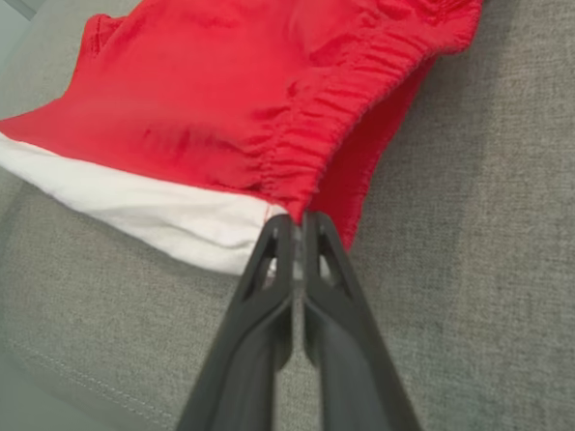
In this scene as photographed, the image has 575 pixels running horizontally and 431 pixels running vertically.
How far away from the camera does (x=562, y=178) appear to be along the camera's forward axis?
5.31 inches

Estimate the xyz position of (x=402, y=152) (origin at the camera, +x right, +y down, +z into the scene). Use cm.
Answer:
(4.1, -2.2, 16.7)

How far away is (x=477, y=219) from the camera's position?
0.476 ft

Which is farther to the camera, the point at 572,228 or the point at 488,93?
the point at 488,93

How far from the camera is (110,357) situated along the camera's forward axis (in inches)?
9.09

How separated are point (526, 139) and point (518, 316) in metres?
0.054

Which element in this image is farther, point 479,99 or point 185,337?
point 185,337

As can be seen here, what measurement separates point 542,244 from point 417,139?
54 mm

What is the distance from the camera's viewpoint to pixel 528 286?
131 mm

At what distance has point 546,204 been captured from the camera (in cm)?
13.5

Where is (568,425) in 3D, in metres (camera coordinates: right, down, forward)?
(0.068, 0.051, 0.116)

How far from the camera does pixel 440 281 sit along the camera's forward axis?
146 mm

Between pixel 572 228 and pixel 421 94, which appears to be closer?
pixel 572 228

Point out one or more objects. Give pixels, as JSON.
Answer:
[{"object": "garment", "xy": [281, 47]}]

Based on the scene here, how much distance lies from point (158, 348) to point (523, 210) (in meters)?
0.158

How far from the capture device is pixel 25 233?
12.95 inches

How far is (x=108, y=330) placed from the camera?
0.237 m

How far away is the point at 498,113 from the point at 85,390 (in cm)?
22.7
